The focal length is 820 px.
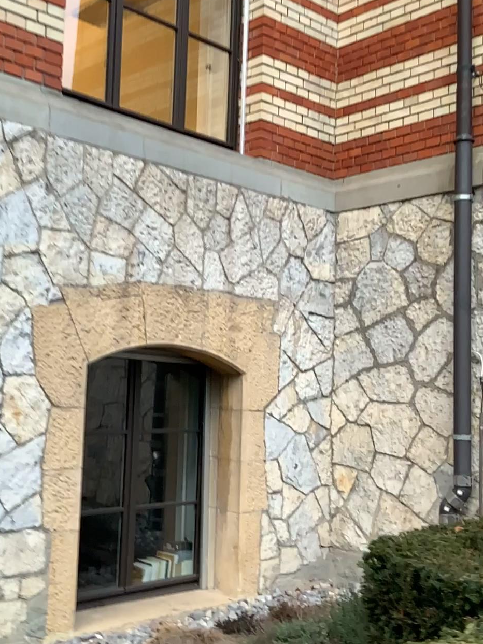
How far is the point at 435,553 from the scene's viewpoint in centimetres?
312

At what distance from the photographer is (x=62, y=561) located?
4.60 m

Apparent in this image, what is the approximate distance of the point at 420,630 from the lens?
10.1 ft

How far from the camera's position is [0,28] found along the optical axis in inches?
180

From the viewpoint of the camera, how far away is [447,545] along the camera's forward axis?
3.30 meters

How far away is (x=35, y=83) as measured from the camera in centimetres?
471

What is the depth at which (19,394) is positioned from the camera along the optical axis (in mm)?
4483
